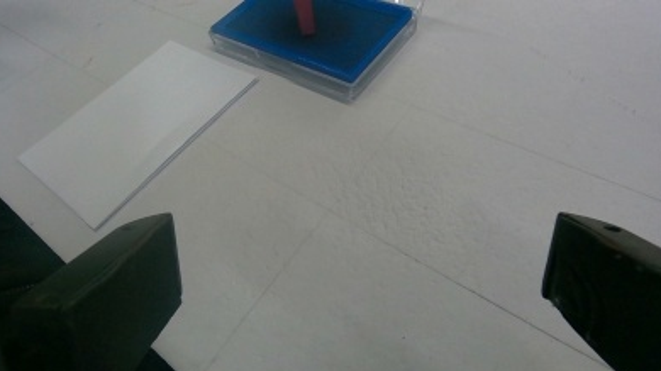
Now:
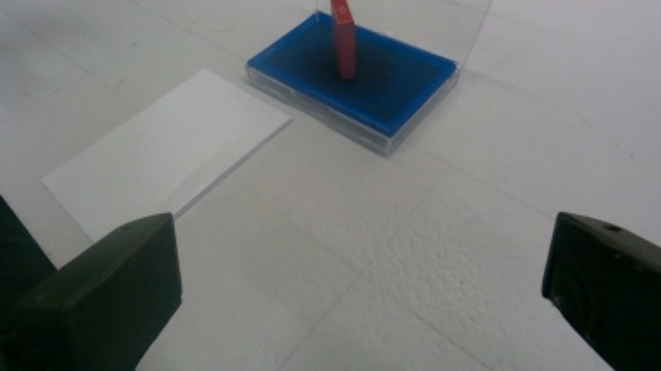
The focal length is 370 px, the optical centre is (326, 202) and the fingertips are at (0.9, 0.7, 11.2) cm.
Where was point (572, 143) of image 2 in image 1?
[527, 74]
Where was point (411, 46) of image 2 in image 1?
out of view
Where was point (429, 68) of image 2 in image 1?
[386, 16]
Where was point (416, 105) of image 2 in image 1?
[374, 52]
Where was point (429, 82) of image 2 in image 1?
[387, 29]
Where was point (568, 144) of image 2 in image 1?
[523, 76]
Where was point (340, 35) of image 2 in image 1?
out of view
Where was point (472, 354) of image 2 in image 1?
[436, 270]
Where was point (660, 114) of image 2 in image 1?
[610, 40]
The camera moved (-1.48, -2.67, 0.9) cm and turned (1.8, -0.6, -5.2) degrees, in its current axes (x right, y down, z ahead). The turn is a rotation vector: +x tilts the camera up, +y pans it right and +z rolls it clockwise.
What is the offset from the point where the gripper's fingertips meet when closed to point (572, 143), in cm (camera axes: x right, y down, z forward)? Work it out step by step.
Same point in image 1: (527, 74)
Lens distortion: small
With the camera's turn undone = (527, 74) rotated by (-1.8, 0.6, 5.2) degrees = (540, 105)
Disparity in y = 105 - 143 = -38 px
Pixels from centre = 105 - 202 = -97 px
Depth = (focal length * move down - pixels from centre * move ahead) / disparity = (370 * (-2.67) - (-97) * 0.9) / (-38) = (-987.9 - (-87.3)) / (-38) = -900.6 / (-38) = 23.7 cm
Right of the camera ~ 15.9 cm
Down from the camera ~ -3.9 cm
Offset = (right, down, depth) - fingertips = (15.9, -3.9, 23.7) - (0.9, 0.7, 11.2) = (15.0, -4.6, 12.5) cm
Between the fingers? no
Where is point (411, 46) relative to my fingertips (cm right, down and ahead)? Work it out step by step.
Same point in image 1: out of view, so can't triangulate
Estimated depth ~ 27.0 cm
Right of the camera = (x - centre x) * depth / focal length = (411 - 326) * 27.0 / 370 = 6.2 cm
Down from the camera = (y - centre y) * depth / focal length = (46 - 202) * 27.0 / 370 = -11.4 cm
Offset = (right, down, depth) - fingertips = (6.2, -11.4, 27.0) - (0.9, 0.7, 11.2) = (5.3, -12.1, 15.8) cm
Between the fingers? no
